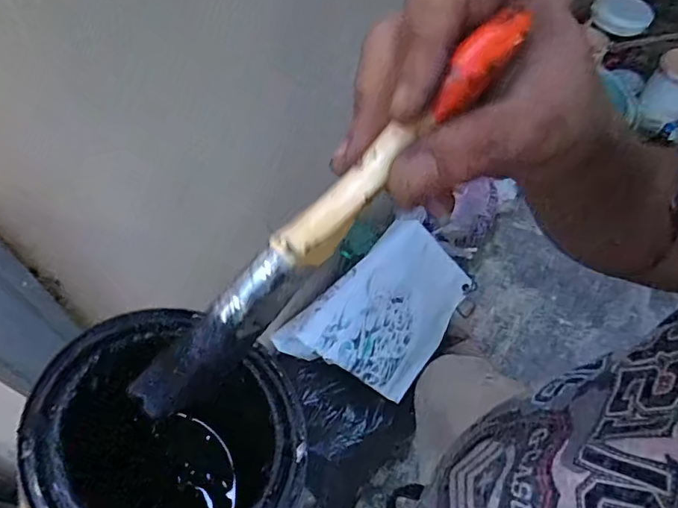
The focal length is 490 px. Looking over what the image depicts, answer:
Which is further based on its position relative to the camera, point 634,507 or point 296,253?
point 634,507

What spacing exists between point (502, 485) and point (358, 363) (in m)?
0.68

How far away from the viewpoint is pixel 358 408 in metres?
0.98

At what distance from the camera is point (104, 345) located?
0.656ft

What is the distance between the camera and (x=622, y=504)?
0.754 ft

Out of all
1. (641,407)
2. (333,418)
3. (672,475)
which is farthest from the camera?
(333,418)

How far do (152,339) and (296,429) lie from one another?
74mm

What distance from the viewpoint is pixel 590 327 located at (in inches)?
50.26

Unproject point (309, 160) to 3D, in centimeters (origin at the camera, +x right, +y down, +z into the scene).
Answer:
(-3.2, -9.8, 51.5)

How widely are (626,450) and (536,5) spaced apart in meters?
0.19

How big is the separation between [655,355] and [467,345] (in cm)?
102.6

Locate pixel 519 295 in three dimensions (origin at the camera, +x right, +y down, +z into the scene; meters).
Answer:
(0.467, 0.110, 1.310)

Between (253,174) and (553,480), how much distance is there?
397 mm

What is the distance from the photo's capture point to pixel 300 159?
1.697 feet

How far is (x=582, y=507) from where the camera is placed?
0.802 feet

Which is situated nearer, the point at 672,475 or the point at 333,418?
the point at 672,475

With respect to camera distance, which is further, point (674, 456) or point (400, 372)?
point (400, 372)

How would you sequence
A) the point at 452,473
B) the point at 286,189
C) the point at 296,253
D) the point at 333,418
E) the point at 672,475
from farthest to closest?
the point at 333,418 > the point at 286,189 > the point at 452,473 > the point at 672,475 > the point at 296,253

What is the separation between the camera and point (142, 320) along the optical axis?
21.6 centimetres

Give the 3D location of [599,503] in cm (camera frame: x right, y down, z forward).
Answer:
(12.3, 11.8, 23.9)

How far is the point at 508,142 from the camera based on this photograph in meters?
0.16

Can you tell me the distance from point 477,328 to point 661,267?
3.191 feet

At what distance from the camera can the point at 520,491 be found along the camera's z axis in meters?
0.28
